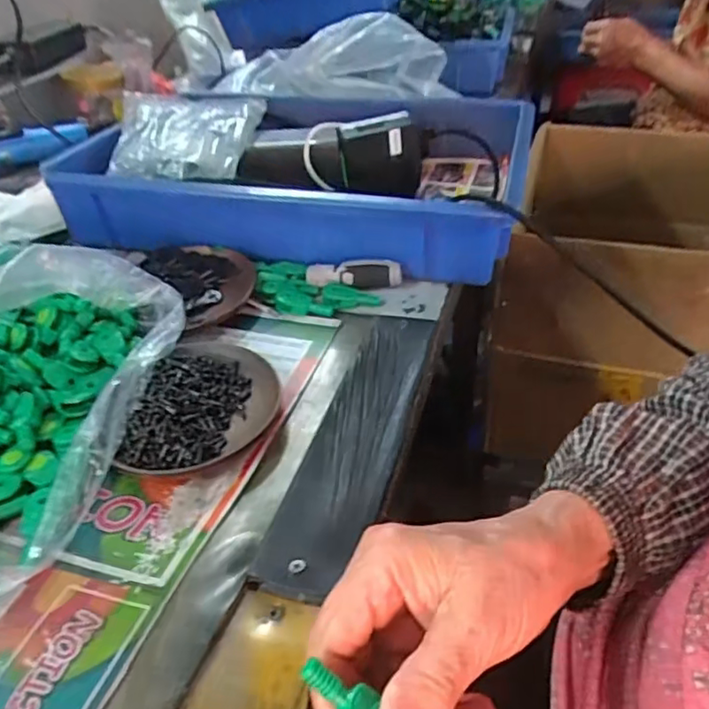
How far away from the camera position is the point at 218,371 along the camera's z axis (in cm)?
40.5

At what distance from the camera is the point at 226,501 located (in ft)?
1.083

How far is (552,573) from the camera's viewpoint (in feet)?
0.785

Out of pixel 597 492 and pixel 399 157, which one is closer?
pixel 597 492

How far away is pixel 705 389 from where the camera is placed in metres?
0.345

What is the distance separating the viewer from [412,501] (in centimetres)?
100.6

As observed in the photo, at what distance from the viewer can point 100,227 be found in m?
0.584

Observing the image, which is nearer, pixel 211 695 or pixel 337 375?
pixel 211 695

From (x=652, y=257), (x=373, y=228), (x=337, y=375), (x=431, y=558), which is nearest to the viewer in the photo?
(x=431, y=558)

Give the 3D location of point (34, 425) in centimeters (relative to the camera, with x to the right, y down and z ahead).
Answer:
(-19.4, 4.3, 36.9)

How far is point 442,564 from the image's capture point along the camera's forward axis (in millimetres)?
231

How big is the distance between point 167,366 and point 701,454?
12.51 inches

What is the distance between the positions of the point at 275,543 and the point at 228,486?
5.8 cm

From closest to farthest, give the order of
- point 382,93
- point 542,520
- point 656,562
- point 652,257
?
point 542,520
point 656,562
point 652,257
point 382,93

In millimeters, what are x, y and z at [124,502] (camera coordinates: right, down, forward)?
(-129, 83, 339)

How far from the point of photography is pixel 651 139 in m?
0.986

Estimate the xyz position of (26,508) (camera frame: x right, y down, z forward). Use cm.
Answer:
(-17.8, 8.3, 32.9)

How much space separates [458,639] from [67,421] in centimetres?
27.4

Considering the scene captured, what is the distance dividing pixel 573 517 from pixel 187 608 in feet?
0.589

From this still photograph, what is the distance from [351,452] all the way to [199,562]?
0.101 metres

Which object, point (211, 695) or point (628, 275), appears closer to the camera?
point (211, 695)

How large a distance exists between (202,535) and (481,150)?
55.6 cm

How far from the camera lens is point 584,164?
3.191ft
